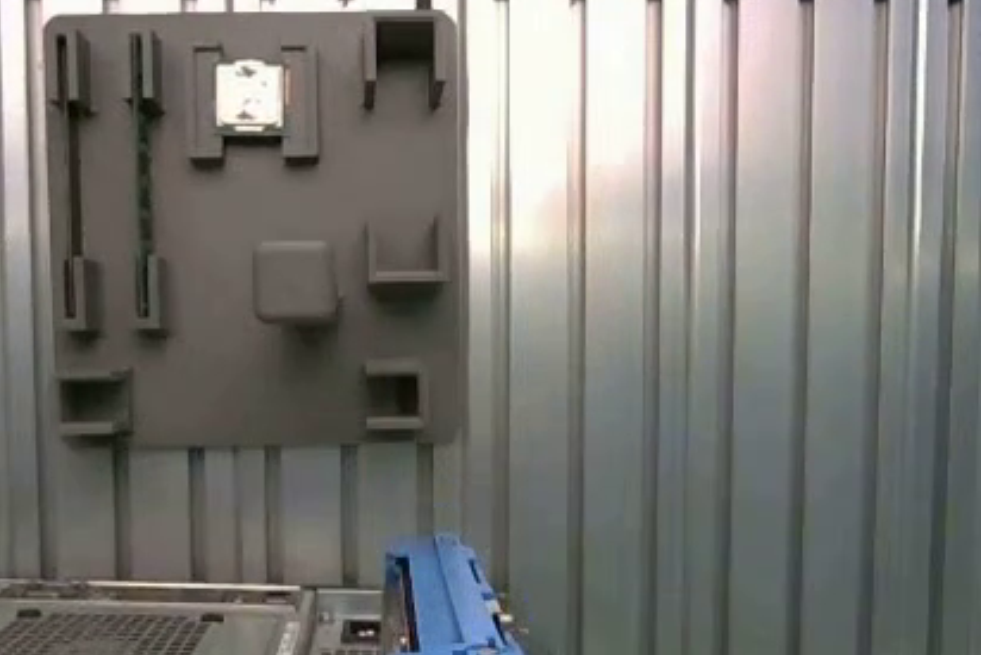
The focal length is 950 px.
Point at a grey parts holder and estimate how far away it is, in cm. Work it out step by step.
Position in the image: (255, 170)
Edge pixels: (251, 15), (260, 443)
Span in the image = √((260 - 251)² + (443 - 15)²) = 428 px
True span ≈ 21.5 cm
Distance = focal length × true span / span in the image = 950 × 21.5 / 428 = 47.7 cm
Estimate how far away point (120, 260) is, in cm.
47.3
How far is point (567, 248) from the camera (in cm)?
48.9
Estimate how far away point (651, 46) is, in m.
0.484
